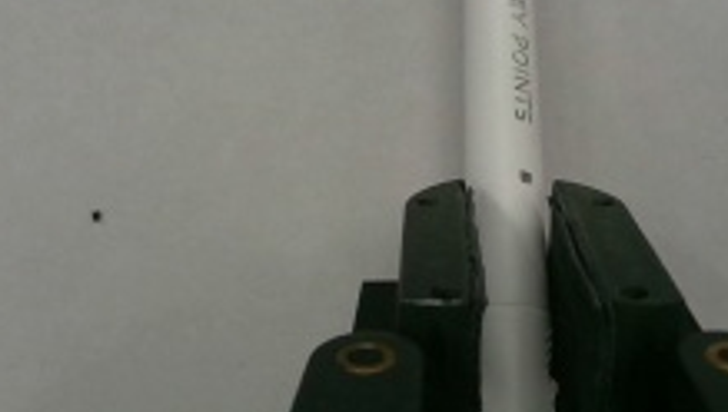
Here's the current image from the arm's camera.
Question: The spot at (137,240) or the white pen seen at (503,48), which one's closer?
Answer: white pen seen at (503,48)

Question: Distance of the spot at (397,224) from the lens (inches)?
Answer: 4.9

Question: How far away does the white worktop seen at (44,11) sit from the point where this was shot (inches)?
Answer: 6.1

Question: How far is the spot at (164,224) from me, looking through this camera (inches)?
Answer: 5.1

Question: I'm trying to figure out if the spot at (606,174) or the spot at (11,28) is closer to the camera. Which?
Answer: spot at (606,174)

